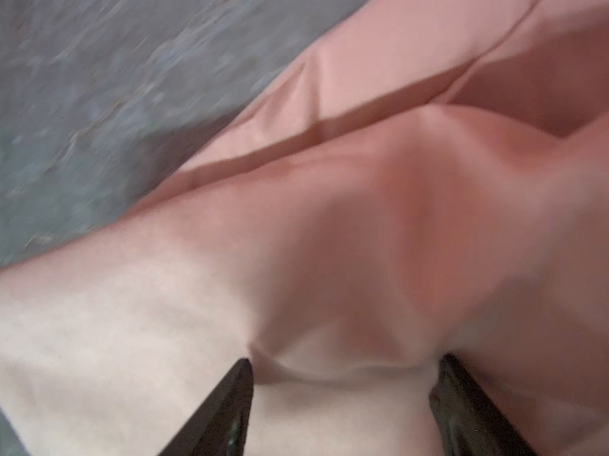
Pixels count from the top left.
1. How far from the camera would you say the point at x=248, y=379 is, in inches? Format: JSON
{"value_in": 3.8}
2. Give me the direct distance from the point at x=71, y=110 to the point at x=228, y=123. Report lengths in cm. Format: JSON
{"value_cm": 10.2}
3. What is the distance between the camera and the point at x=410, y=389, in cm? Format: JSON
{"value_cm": 9.7}
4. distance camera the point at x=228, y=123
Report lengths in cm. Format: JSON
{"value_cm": 13.6}
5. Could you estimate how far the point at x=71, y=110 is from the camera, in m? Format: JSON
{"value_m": 0.177}
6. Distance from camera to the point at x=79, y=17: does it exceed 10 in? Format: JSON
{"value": false}
